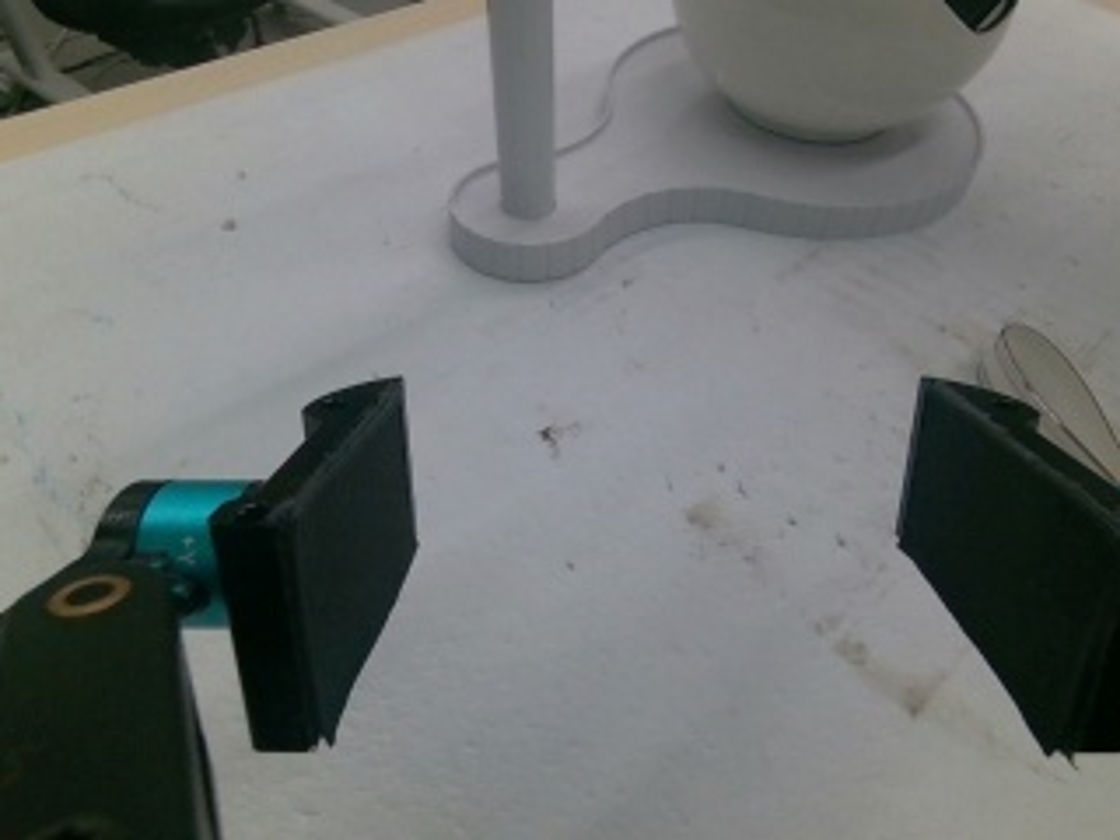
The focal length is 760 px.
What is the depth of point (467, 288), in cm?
27.0
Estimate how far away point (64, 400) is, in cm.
22.8
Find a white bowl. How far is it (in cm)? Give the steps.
Pixel: (831, 68)
Endpoints: (705, 71), (974, 71)
Size in pixels = 974 - 705 = 269 px
Actual size ~ 10.1 cm
Depth = focal length * actual size / size in pixels = 760 * 10.1 / 269 = 28.5 cm
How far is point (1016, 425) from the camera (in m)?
0.091
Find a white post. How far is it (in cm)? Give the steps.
Pixel: (526, 180)
Endpoints: (494, 110), (550, 109)
Size in pixels = sqrt((550 - 494)**2 + (110 - 109)**2) = 56 px
Actual size ~ 1.8 cm
Depth = focal length * actual size / size in pixels = 760 * 1.8 / 56 = 24.4 cm
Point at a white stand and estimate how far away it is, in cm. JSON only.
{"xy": [677, 166], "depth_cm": 30.5}
